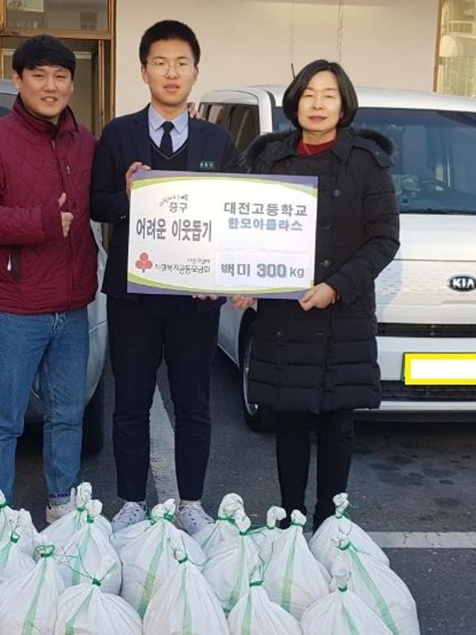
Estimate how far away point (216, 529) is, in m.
2.80
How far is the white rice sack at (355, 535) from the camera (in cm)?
273.8
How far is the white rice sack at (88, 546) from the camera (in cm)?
261.5
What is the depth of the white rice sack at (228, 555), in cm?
256.4
